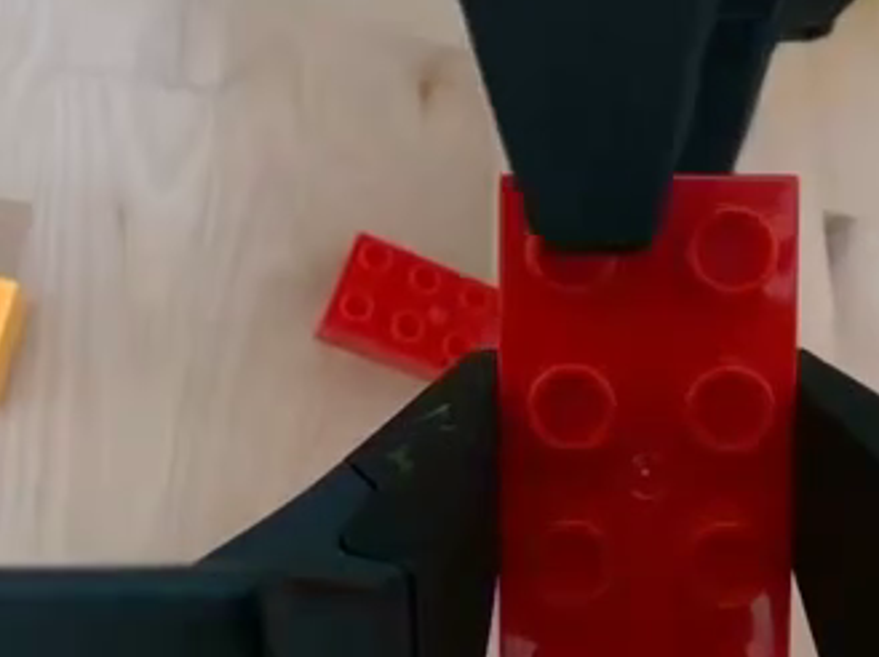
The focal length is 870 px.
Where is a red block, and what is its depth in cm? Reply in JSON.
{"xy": [412, 313], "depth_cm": 25.7}
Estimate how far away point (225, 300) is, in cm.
25.9
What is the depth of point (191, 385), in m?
0.248
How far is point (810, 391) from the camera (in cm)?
9.1
